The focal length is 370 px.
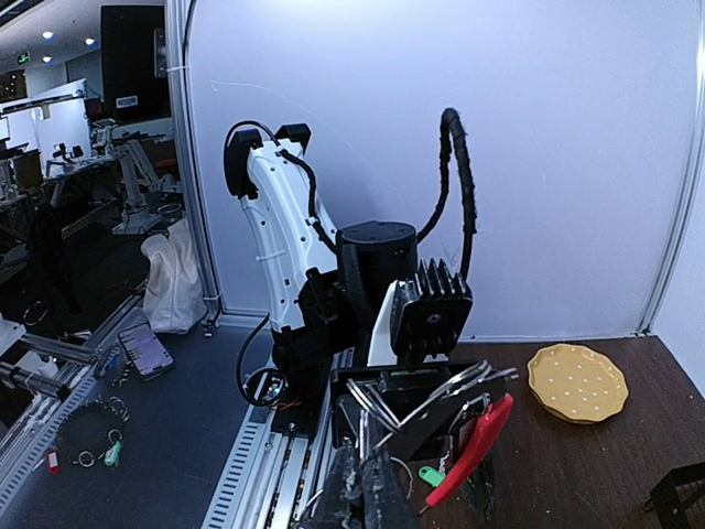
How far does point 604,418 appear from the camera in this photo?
0.47 meters

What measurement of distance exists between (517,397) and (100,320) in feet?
7.85

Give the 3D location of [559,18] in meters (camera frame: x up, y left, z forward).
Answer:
(0.415, -0.345, 0.482)

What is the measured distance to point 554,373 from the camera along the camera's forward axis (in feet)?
1.94

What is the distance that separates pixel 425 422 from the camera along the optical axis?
0.20 meters

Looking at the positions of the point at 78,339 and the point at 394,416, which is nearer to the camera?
the point at 394,416

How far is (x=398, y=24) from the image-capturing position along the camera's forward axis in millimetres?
525

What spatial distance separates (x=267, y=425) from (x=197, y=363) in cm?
21.5

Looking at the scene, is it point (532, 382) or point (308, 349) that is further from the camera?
point (532, 382)

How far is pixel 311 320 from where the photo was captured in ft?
1.17

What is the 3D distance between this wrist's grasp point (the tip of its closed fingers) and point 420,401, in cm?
12.1

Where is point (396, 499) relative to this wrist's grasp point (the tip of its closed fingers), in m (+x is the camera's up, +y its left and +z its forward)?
(0.006, -0.006, -0.027)

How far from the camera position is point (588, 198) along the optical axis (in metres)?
0.62

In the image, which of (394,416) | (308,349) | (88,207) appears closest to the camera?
(394,416)

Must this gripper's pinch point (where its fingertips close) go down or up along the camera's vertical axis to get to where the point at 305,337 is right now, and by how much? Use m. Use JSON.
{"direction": "down", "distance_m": 0.051}

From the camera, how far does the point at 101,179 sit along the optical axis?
3633mm

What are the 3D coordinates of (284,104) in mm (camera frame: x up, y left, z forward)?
(271, 125, 600)

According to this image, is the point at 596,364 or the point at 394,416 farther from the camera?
the point at 596,364

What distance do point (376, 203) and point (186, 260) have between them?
410mm

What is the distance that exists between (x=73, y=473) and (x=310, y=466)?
38.2 centimetres

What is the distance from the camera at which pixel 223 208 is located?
2.302 ft

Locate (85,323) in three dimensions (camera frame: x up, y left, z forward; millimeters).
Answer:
(-402, 1755, 1953)

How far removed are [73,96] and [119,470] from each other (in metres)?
4.19

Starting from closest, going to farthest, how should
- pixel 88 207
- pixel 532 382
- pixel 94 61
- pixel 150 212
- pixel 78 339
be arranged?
pixel 532 382
pixel 150 212
pixel 78 339
pixel 88 207
pixel 94 61

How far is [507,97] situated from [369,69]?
0.24 m

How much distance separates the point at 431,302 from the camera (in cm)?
17.1

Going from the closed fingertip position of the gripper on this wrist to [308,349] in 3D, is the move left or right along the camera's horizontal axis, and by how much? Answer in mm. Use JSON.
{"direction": "left", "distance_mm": 69}
